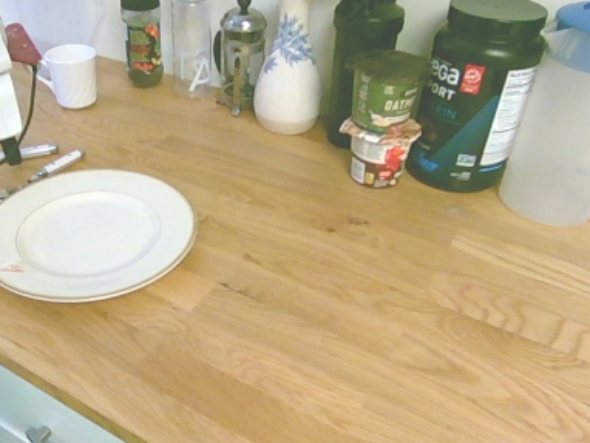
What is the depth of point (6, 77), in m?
0.702
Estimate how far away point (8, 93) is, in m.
0.705
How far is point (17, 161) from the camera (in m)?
0.844
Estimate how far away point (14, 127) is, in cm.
73.2
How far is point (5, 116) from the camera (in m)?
0.718
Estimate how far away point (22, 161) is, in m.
0.848
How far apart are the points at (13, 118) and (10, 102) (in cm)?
2.0
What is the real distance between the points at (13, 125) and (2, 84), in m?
0.052
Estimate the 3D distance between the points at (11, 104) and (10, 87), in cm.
2.0
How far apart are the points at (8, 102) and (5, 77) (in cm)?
2.8
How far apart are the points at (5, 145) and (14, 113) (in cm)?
10.2
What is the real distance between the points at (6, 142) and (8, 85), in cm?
12.2
